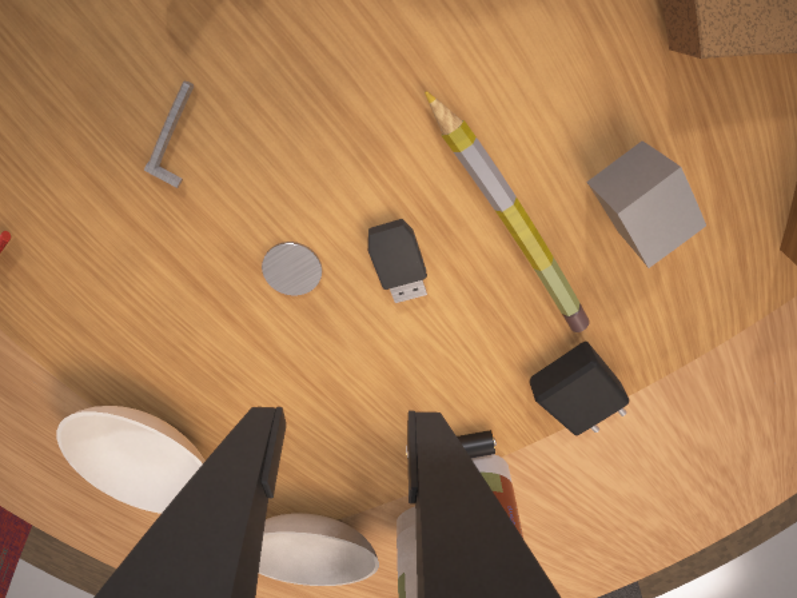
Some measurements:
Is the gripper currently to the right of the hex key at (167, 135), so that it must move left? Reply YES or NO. YES
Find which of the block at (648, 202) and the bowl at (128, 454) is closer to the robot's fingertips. The block is the nearer one.
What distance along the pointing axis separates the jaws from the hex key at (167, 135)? Approx. 8 centimetres.
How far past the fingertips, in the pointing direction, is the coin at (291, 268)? About 8 centimetres, forward only.
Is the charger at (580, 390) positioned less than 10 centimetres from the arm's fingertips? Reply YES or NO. NO
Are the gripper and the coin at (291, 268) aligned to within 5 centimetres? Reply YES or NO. YES
